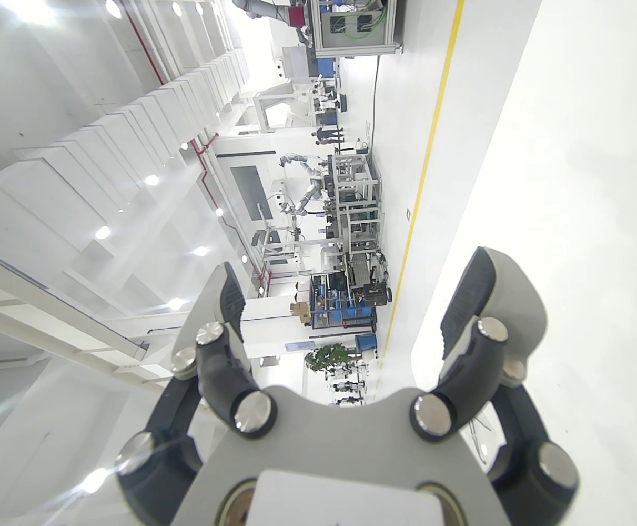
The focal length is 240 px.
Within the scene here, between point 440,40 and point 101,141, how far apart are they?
4.149 meters

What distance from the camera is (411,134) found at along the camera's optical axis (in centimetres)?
235.1

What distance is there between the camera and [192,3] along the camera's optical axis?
196.86 inches

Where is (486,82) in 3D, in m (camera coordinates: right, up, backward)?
(0.970, 1.043, -1.171)

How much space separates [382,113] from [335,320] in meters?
4.649

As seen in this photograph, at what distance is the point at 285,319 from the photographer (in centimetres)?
651.5

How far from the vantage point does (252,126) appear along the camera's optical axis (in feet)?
20.314

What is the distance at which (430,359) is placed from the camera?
2.056 ft

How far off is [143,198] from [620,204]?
5.840 metres

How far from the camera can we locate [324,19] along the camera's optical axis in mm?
2229

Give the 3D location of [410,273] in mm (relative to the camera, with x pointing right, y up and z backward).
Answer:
(1199, -127, -2902)

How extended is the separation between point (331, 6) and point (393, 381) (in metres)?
5.546

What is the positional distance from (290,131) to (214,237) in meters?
3.399

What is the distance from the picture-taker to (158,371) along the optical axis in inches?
210.04

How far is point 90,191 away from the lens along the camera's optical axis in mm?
3270

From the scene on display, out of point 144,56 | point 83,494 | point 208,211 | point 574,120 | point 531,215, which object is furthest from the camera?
point 208,211

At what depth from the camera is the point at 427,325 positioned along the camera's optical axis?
0.619 metres

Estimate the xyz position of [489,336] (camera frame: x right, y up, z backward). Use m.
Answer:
(0.054, -0.023, -0.068)

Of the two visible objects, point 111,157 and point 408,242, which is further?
point 111,157

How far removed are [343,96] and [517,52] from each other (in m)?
5.627

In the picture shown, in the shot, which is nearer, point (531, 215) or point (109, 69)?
point (531, 215)

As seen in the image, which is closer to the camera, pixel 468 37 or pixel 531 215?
pixel 531 215

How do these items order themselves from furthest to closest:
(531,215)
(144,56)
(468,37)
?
(144,56) > (468,37) > (531,215)
